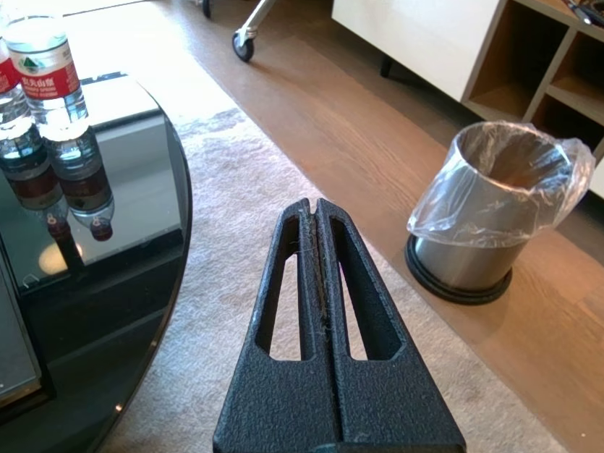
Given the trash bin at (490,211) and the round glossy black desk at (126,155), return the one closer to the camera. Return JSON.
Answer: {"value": "round glossy black desk"}
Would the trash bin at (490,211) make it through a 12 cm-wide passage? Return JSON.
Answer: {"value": false}
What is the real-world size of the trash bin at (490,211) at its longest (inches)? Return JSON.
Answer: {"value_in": 14.6}
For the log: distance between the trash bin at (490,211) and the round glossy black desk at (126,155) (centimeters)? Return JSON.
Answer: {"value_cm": 57.8}
